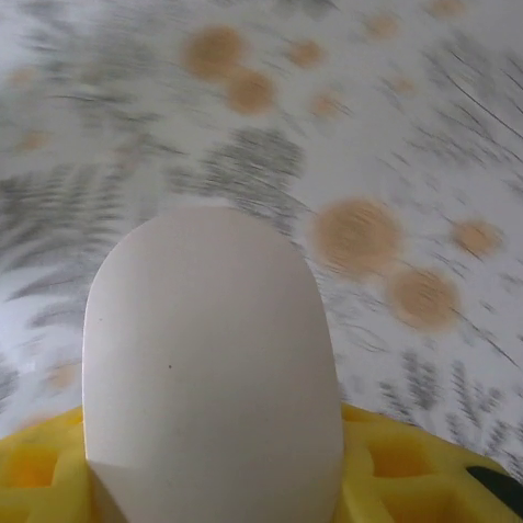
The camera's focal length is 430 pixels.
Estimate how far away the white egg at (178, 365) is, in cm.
6.9
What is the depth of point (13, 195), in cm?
27.3
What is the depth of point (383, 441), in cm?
7.1
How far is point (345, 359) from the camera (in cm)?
19.6
